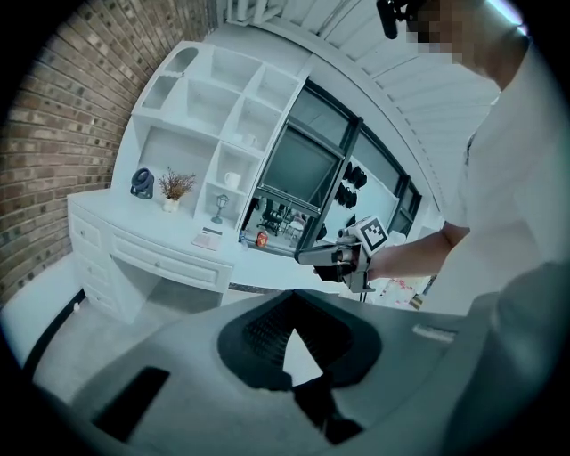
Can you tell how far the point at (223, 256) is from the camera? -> The depth is 21.1 inches.
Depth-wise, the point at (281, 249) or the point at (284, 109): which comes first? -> Closer: the point at (284, 109)
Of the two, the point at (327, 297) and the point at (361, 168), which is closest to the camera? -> the point at (327, 297)
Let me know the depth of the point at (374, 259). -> Looks like 10.1 inches.
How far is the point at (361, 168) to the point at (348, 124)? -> Estimated: 28.3 inches.
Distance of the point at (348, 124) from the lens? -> I'd say 64.7 inches.
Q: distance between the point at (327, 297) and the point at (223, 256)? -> approx 21.3 inches
